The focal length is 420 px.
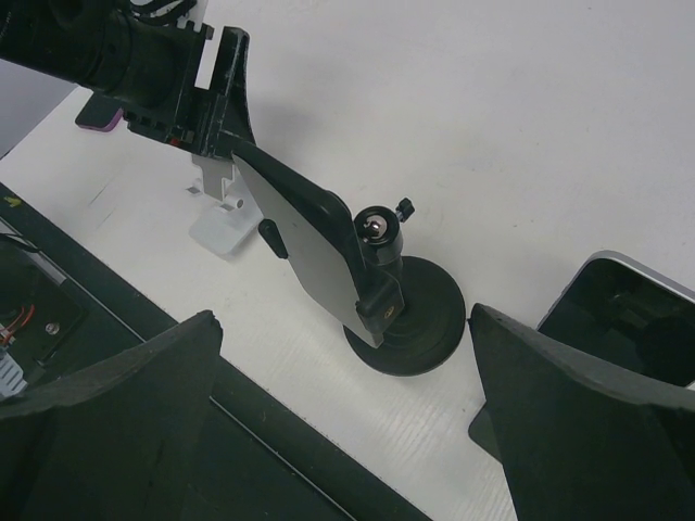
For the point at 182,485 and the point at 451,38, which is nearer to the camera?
the point at 182,485

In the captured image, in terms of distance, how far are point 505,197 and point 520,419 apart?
0.353 meters

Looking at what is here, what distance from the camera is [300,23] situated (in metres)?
0.605

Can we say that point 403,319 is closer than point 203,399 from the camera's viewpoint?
No

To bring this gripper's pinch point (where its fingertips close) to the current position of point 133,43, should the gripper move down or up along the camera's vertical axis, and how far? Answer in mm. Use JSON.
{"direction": "up", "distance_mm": 166}

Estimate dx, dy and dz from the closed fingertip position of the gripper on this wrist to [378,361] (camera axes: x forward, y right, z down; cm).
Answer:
(22.2, 2.7, 6.6)

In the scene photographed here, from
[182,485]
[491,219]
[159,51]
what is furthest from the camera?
[491,219]

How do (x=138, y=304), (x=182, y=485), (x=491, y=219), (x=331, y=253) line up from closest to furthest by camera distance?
(x=182, y=485) → (x=331, y=253) → (x=491, y=219) → (x=138, y=304)

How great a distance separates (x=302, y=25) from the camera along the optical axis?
60.3 centimetres

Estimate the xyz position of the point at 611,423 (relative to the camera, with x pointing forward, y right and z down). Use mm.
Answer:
(70, 44, 26)

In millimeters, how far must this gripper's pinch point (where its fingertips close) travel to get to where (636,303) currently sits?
155

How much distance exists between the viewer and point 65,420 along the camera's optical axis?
0.226ft

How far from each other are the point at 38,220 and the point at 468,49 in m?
0.595

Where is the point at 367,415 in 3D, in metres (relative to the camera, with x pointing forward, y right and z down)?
(0.364, 0.016, 0.128)

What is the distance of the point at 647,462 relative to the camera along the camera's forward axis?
0.062 meters

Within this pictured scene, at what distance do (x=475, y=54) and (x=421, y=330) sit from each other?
0.355m

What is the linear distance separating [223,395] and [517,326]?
34.1 cm

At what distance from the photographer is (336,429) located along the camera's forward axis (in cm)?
36.5

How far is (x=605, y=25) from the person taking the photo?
489mm

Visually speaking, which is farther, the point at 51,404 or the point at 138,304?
the point at 138,304

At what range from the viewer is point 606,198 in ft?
1.317

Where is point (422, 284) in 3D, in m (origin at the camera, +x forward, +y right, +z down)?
(0.390, 0.068, 0.017)

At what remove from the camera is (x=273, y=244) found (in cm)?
25.0

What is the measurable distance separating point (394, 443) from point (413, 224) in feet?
0.685

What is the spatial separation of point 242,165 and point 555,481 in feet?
0.526

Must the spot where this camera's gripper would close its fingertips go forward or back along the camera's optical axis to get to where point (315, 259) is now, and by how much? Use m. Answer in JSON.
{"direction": "forward", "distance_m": 0.060}

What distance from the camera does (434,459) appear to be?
0.340m
